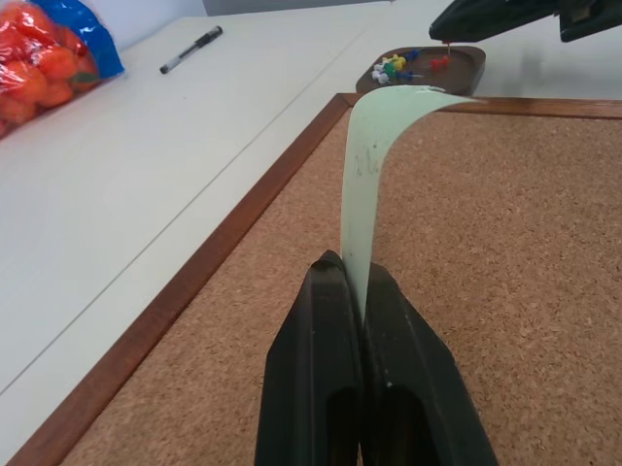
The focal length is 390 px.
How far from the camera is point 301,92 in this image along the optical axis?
13.65 inches

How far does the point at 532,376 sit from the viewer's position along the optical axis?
4.76 inches

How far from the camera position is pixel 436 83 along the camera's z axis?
0.920 ft

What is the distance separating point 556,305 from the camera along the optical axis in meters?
0.136

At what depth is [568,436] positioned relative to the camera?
0.108 metres

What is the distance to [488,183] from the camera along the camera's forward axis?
7.47 inches

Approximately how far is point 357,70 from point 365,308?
33.4 cm

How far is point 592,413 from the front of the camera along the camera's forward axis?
110 mm

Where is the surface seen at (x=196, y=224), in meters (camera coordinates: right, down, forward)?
(-0.070, -0.007, 0.235)

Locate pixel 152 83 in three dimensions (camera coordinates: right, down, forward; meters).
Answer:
(-0.192, -0.184, 0.460)

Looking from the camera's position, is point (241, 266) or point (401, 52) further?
point (401, 52)

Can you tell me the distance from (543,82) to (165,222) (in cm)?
27.9

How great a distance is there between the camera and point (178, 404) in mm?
140

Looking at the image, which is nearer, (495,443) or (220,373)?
(495,443)

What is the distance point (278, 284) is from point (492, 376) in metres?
0.090

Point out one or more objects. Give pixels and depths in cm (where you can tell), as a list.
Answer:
- tray (427, 67): 30.1 cm
- green note (375, 169)

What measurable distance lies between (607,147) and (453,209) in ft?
0.288

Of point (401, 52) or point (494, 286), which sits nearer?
point (494, 286)
